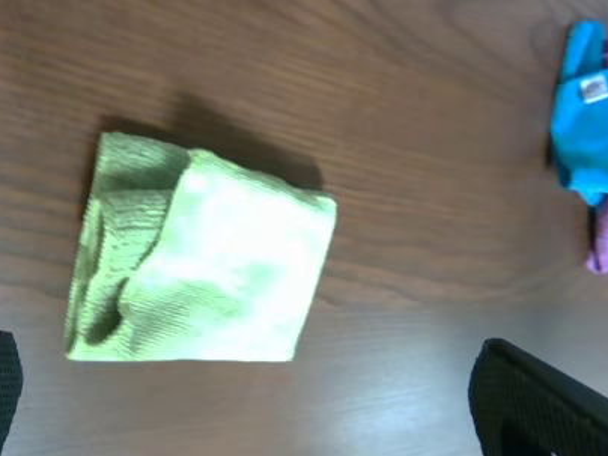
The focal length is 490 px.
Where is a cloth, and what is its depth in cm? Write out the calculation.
Position in the image: (205, 238)
Edge pixels: (181, 358), (221, 160)
Size in pixels = √((221 - 181)² + (358 - 160)²) = 202 px
True size ≈ 10.6 cm
Distance = focal length · true size / size in pixels = 490 · 10.6 / 202 = 25.7 cm
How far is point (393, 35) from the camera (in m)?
0.362
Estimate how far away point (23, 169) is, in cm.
24.0
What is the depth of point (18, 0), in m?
0.228
